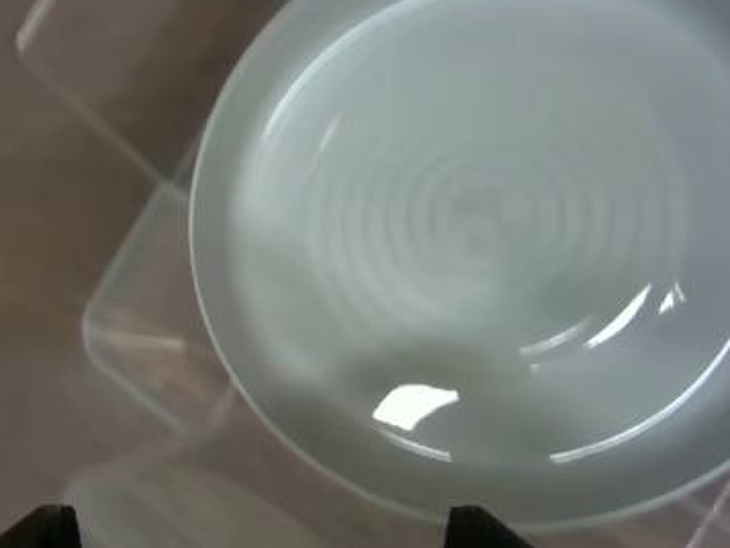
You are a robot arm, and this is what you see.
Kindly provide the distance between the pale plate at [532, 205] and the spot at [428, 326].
About 5.3 centimeters.
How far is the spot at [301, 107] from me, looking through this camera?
About 25.4 centimeters.
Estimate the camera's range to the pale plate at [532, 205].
About 23.7 centimeters.
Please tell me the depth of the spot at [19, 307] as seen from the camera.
About 26.4 centimeters.
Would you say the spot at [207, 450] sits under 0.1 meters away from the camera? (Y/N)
N.
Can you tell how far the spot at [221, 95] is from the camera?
About 25.1 centimeters.
